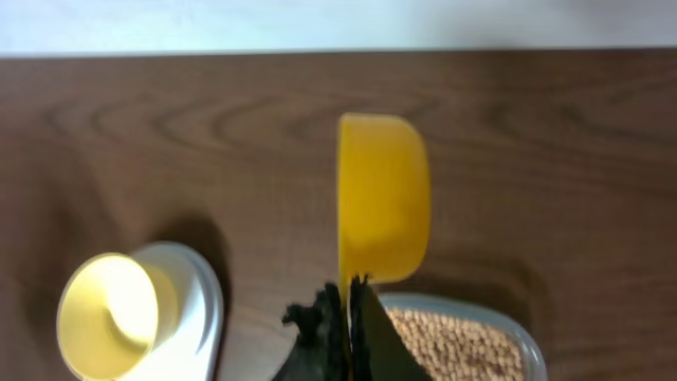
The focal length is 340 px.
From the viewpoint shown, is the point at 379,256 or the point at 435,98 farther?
the point at 435,98

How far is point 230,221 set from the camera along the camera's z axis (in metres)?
0.416

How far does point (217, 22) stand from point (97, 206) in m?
0.292

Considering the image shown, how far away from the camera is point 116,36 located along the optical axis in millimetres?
453

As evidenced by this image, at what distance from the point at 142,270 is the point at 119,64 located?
0.340m

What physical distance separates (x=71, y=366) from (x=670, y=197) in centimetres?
59.9

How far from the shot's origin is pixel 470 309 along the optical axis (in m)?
0.284

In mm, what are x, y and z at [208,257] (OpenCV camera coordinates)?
(-152, 83, 412)

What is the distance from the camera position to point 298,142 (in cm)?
41.8

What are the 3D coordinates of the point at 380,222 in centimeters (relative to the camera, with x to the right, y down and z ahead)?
(1.3, 1.0, 9.9)

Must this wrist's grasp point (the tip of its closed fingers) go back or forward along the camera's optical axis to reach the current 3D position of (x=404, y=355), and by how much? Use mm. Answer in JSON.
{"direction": "back", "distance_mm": 33}

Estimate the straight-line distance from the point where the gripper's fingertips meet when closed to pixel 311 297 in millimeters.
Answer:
296

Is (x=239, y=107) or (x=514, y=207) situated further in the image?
(x=239, y=107)

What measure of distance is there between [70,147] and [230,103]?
0.255m

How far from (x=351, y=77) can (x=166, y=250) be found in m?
0.297

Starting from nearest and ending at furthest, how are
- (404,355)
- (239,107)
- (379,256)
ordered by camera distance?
1. (404,355)
2. (379,256)
3. (239,107)

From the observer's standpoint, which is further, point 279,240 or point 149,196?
point 149,196

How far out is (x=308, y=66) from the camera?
436 mm

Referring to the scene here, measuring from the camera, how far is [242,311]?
0.390 meters

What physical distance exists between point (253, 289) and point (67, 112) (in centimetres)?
39.8

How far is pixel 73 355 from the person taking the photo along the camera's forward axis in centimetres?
33.8

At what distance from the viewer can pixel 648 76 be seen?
353 millimetres

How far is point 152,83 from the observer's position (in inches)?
19.01

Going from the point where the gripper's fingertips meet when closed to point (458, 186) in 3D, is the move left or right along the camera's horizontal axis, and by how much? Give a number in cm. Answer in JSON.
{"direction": "right", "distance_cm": 13.3}

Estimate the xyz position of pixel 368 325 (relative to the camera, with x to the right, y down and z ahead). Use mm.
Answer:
(7, 28, 70)

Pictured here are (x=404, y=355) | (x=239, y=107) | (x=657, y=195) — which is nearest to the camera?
(x=404, y=355)

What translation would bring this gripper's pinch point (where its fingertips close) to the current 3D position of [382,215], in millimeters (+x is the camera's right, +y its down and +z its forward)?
(14, -27, 5)
